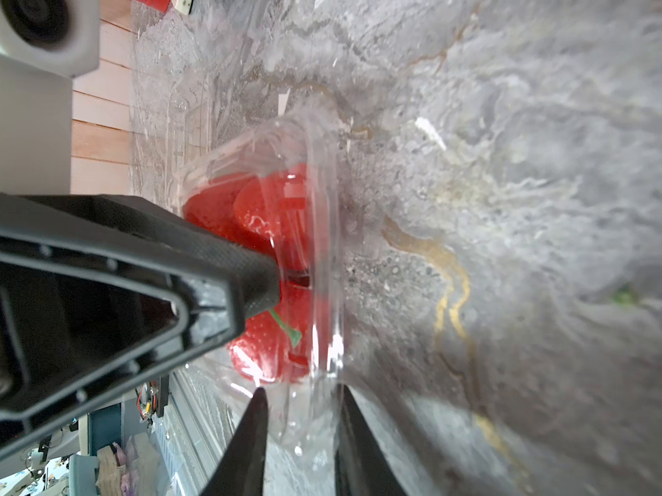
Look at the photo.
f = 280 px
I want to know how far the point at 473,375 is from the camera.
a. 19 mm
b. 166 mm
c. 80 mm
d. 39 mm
c.

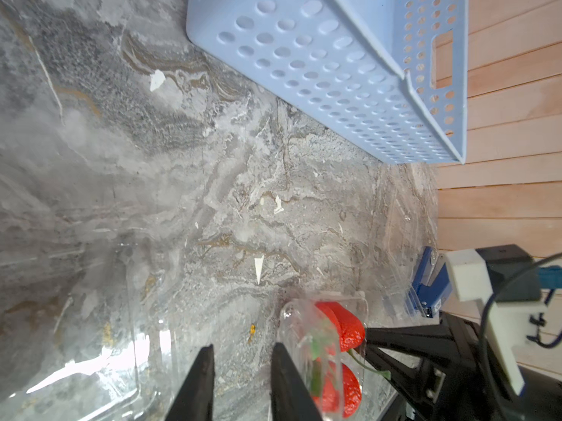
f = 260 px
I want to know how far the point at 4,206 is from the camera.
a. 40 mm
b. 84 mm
b.

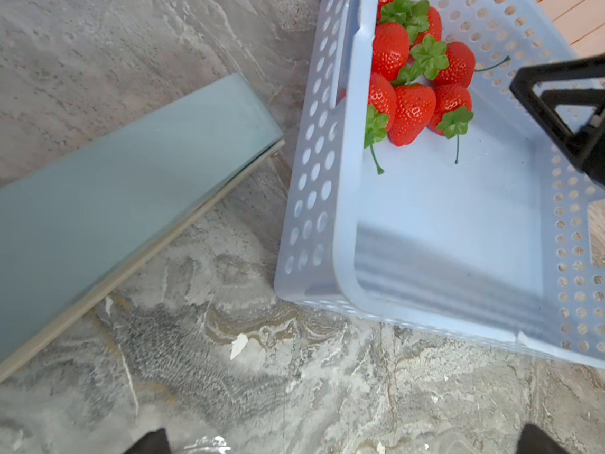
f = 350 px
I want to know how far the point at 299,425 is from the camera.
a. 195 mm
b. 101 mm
a.

